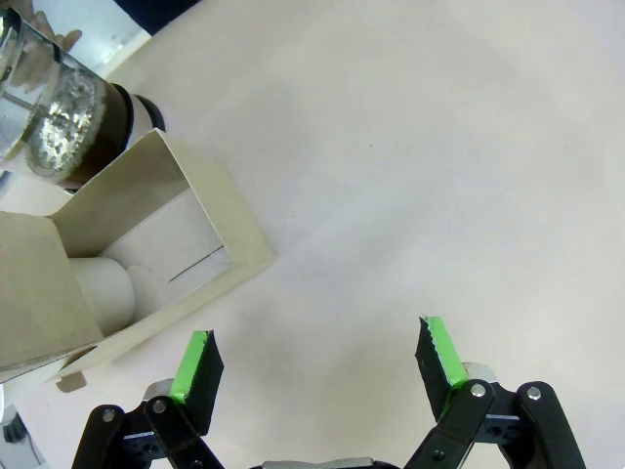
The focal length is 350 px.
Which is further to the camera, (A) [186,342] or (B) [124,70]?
(B) [124,70]

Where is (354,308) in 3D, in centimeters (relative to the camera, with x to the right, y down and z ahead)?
(2.9, 4.7, 23.8)

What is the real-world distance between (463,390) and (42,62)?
238 mm

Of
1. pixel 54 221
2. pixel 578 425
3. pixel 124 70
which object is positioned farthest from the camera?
pixel 124 70

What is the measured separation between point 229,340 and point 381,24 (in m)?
0.277

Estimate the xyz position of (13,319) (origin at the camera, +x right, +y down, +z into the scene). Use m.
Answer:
(-0.125, 0.033, 0.107)

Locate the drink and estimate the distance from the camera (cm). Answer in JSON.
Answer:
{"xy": [122, 111], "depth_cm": 21.2}

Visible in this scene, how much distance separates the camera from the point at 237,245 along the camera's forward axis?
17.5 centimetres

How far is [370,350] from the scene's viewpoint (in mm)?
235

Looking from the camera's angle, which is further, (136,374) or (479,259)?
(136,374)

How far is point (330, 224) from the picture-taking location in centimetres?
24.5

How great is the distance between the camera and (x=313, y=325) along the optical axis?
241 millimetres

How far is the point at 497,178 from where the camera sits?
0.231 metres

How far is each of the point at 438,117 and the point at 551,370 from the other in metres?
0.212

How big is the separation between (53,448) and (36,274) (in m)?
0.296

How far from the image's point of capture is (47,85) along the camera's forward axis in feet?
0.463

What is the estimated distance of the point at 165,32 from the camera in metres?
0.278

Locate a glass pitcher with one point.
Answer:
(54, 117)

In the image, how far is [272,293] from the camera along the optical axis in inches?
9.70
